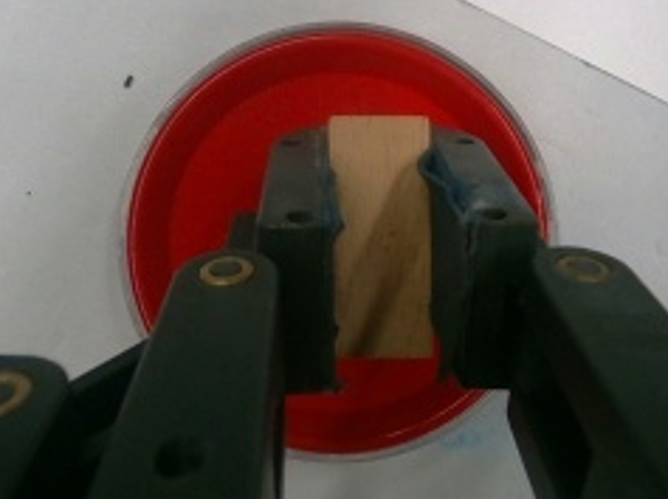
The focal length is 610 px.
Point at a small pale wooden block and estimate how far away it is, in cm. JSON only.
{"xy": [384, 232], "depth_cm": 10.0}
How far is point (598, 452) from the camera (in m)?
0.061
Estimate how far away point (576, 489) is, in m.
0.070
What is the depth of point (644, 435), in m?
0.054
